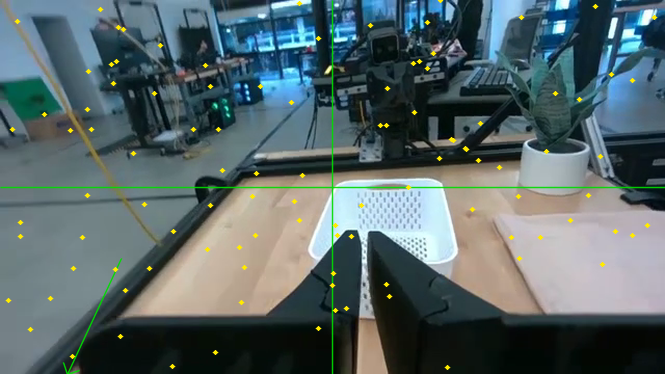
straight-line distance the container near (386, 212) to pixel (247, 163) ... 0.47 m
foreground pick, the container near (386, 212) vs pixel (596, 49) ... The container near (386, 212)
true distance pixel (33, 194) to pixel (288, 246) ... 4.06 m
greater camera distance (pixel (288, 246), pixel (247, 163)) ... Pixel (247, 163)
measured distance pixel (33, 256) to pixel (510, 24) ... 4.23 m
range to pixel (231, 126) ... 4.95 m
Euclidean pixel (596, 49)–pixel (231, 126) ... 4.83 m
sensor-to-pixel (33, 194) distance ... 3.32 m
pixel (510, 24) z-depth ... 3.07 m
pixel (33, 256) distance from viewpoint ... 2.23 m
